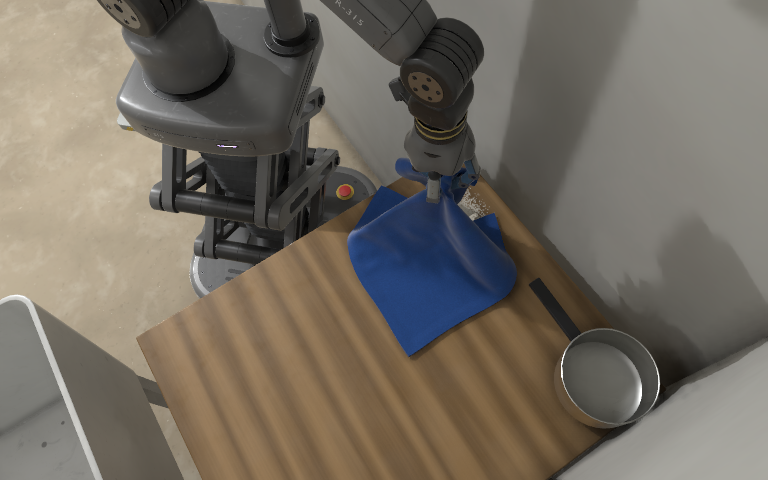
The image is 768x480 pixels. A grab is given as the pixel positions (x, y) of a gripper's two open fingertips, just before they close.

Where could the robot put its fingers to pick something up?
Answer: [[560, 419], [580, 395]]

